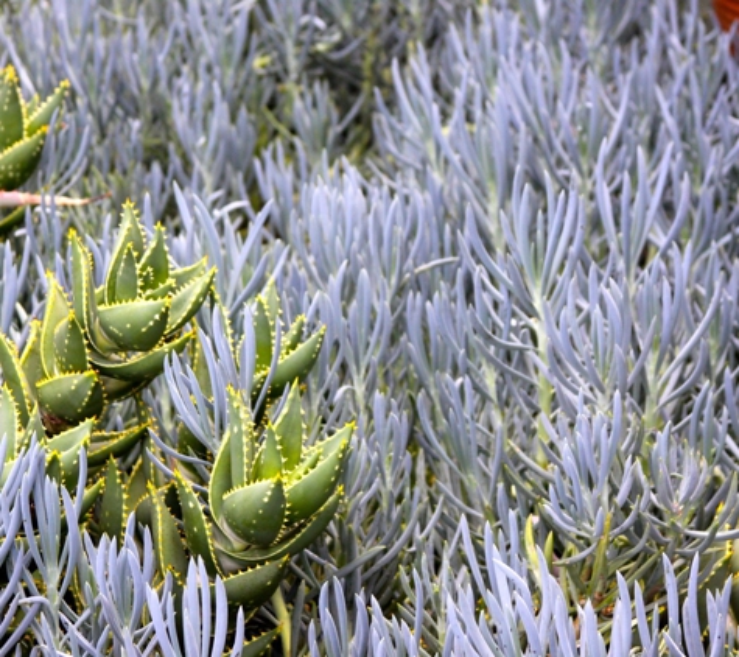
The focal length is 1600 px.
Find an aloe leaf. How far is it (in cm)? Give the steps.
Location: (294, 537)
Opposite edges: (237, 562), (343, 492)
Apparent size = sqrt((343 - 237)**2 + (562 - 492)**2) = 127 px
Actual size ~ 7.7 cm
Depth = focal length * actual size / apparent size = 1600 * 7.7 / 127 = 97.0 cm
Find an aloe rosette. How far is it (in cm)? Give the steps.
Location: (251, 502)
Opposite edges: (176, 576), (349, 424)
Apparent size = sqrt((349 - 176)**2 + (576 - 424)**2) = 230 px
Actual size ~ 14.0 cm
Depth = focal length * actual size / apparent size = 1600 * 14.0 / 230 = 97.4 cm
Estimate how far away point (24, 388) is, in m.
1.04
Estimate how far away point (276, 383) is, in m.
1.04
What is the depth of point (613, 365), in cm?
109.9
